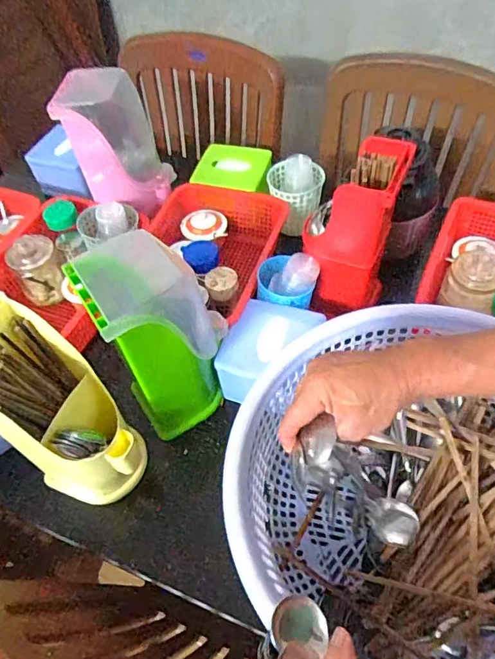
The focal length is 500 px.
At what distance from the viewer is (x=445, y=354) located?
1.386 ft

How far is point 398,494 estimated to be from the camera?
613 mm

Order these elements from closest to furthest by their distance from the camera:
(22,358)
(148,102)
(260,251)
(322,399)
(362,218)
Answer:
1. (322,399)
2. (22,358)
3. (362,218)
4. (260,251)
5. (148,102)

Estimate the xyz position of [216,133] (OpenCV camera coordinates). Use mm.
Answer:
(-68, -436, 1104)

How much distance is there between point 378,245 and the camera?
659mm

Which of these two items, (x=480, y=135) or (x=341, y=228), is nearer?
(x=341, y=228)

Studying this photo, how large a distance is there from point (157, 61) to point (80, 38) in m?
0.53

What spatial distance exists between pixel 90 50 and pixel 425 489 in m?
1.43

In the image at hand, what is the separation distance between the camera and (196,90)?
1038 millimetres

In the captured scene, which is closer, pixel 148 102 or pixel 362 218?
pixel 362 218

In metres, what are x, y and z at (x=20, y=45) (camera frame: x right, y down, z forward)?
(-0.566, -0.710, 1.238)

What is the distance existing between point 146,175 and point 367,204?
1.345 ft

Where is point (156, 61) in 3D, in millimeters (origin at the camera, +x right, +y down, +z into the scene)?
(-185, -546, 1011)

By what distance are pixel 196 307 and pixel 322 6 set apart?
4.562ft

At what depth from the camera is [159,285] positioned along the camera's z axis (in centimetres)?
59.7

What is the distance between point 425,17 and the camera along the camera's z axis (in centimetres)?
145.7

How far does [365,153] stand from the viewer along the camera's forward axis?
66.0 centimetres

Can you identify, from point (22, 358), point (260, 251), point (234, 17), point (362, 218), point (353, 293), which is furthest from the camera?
point (234, 17)

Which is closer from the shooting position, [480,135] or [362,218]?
[362,218]

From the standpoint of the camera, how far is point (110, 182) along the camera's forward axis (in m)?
0.87

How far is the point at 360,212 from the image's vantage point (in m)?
0.63

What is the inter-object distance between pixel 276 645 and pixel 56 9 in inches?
59.72

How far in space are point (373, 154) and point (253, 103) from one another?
17.74 inches
